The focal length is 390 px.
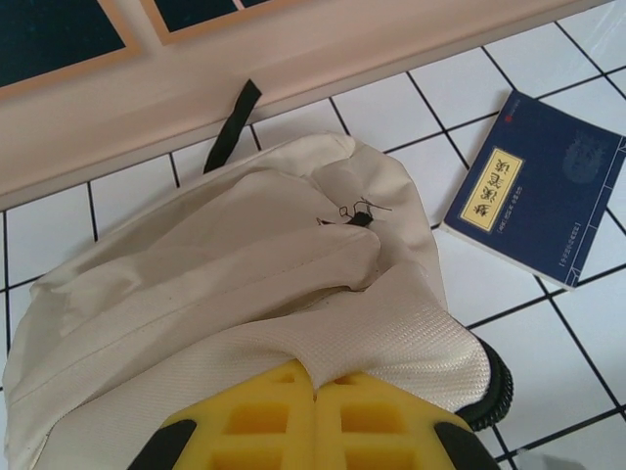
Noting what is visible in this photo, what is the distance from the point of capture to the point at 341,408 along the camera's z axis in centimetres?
7.0

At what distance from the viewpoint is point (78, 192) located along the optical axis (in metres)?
0.44

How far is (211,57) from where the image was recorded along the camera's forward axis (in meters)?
0.40

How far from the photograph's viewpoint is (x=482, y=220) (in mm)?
373

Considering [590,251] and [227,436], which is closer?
[227,436]

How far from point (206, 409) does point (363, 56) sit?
0.48 meters

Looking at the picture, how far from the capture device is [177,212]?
0.41 m

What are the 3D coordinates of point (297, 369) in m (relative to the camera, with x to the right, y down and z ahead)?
(-0.003, 0.029, 0.084)

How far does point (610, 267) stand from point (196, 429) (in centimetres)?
41.7

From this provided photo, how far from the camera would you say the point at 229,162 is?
0.44m

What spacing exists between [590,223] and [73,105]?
0.53 m

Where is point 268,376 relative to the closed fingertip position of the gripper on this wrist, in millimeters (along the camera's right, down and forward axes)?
(-10, -5, -12)

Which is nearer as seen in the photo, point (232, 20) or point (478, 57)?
point (232, 20)

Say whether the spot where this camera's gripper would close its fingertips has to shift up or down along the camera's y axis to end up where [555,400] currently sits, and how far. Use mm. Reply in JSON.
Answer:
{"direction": "down", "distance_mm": 101}

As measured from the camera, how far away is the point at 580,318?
0.34 m

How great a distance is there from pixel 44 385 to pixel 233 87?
0.34 m

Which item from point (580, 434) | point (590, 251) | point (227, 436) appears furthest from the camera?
point (590, 251)

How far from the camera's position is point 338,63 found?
0.46 m

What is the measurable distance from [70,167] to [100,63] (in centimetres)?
14.5

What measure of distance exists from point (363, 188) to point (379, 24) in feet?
0.66

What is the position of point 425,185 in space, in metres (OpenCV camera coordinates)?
(0.120, -0.054, 0.405)

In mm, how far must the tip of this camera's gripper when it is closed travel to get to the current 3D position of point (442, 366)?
31

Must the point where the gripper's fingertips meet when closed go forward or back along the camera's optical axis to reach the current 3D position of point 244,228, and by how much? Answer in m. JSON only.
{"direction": "forward", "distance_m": 0.278}

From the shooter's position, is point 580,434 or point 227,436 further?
point 580,434

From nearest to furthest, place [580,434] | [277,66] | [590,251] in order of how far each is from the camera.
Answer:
[580,434]
[590,251]
[277,66]

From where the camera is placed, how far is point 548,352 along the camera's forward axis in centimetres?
33.2

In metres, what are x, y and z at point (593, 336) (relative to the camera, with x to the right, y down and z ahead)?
(0.246, 0.086, 0.333)
